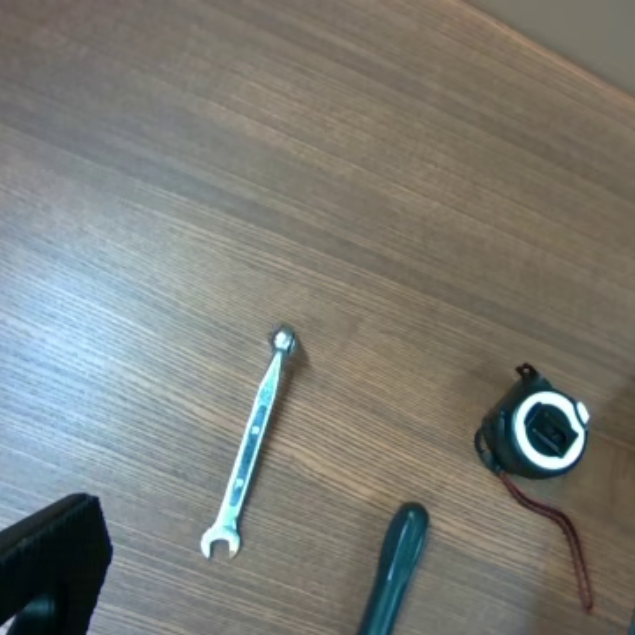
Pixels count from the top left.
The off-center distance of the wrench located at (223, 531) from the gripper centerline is 8 cm left.
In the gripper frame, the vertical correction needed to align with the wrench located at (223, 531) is 16 cm down.
